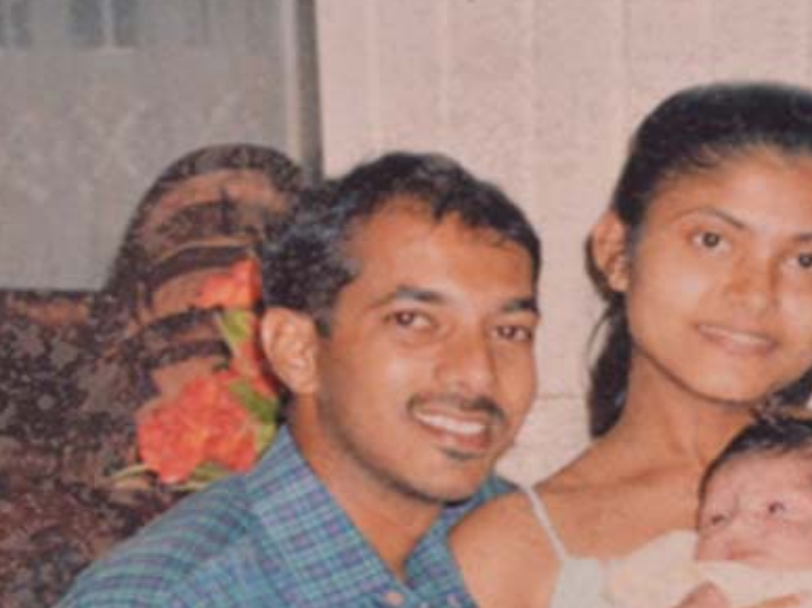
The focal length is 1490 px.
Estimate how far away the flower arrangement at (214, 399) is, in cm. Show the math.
Edge pixels: (253, 257), (148, 477)
Real size: about 23.0 cm
Apparent size = sqrt((253 - 148)^2 + (477 - 257)^2) = 244 px
Depth = focal length * real size / apparent size = 1490 * 23.0 / 244 = 140.5 cm
